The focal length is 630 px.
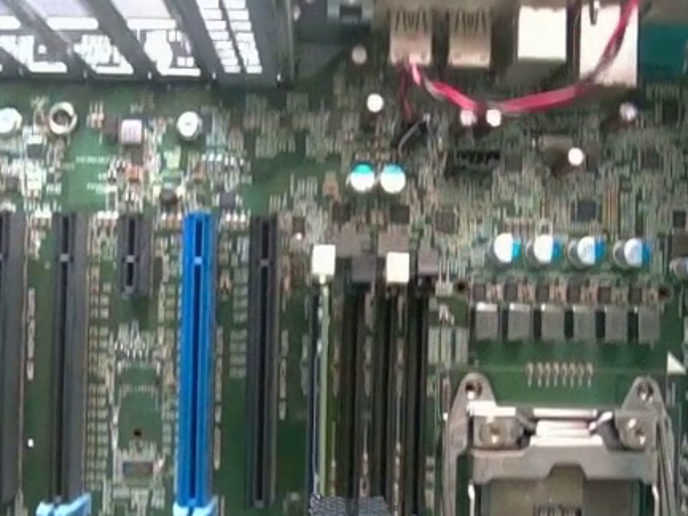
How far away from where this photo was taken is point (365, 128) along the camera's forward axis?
0.676 feet

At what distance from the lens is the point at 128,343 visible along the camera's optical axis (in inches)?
7.79

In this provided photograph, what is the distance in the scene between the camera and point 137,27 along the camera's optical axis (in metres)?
0.180

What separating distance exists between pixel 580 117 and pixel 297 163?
0.309 feet

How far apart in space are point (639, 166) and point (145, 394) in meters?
0.177

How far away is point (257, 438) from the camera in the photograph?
19.3 centimetres

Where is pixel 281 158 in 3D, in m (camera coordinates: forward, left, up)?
(0.204, 0.021, 0.032)

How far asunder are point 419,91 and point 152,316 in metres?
0.113

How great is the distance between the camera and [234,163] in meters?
0.203

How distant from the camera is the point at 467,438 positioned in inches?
7.85

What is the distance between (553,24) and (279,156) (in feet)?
0.294

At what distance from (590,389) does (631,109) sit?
90mm

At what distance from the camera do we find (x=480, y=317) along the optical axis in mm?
200

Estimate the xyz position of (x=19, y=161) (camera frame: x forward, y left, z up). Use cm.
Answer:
(19.9, 10.5, 3.1)

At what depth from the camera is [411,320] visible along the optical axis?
7.90 inches

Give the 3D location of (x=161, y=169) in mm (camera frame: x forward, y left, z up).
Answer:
(202, 59, 29)

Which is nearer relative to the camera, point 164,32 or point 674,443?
point 164,32

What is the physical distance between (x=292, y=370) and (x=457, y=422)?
0.183ft

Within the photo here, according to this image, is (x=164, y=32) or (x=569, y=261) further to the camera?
(x=569, y=261)

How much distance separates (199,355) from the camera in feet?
0.627
